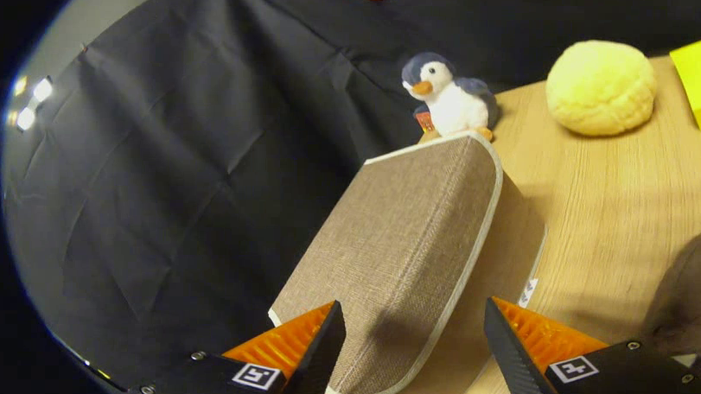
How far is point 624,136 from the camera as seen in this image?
229 millimetres

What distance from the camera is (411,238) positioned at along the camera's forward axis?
18.9cm

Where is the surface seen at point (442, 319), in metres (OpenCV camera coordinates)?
(0.060, 0.099, 0.174)

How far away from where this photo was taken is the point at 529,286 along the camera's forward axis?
242 mm

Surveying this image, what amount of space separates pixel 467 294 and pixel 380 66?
903 millimetres

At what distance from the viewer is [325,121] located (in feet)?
3.13

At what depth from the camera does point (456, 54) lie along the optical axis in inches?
24.69

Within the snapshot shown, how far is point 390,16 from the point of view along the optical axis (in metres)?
0.65

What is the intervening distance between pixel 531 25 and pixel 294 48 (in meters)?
0.76

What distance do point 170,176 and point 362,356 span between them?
33.02 inches

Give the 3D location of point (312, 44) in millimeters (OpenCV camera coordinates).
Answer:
(-165, -606, 865)

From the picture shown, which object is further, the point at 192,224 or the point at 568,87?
the point at 192,224

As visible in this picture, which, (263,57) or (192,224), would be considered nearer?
(192,224)

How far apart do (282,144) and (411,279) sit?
792mm

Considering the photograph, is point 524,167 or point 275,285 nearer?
point 524,167

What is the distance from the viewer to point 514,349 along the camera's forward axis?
3.21 inches

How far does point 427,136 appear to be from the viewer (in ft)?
2.30
